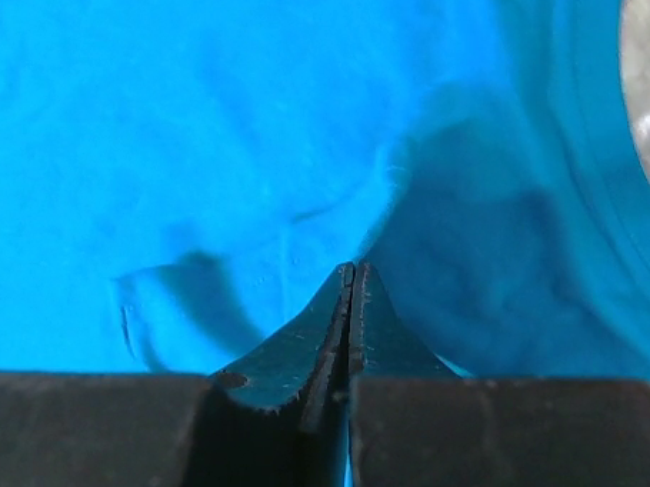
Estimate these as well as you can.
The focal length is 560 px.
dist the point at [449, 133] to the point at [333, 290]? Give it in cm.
10 centimetres
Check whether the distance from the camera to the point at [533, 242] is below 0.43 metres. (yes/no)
yes
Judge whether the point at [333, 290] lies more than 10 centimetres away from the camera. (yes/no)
yes
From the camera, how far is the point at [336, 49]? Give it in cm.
20 centimetres
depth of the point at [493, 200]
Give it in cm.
20 centimetres
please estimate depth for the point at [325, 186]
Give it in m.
0.22 metres
